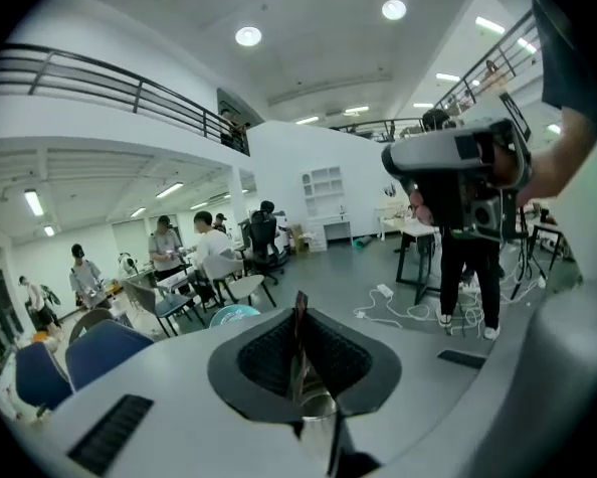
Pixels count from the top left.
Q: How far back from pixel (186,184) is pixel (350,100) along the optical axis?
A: 5.2 feet
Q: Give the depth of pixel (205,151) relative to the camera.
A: 8.4 feet
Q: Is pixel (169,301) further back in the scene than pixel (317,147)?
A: Nope
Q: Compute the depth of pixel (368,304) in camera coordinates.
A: 4.9 feet
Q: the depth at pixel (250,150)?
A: 13.7 feet
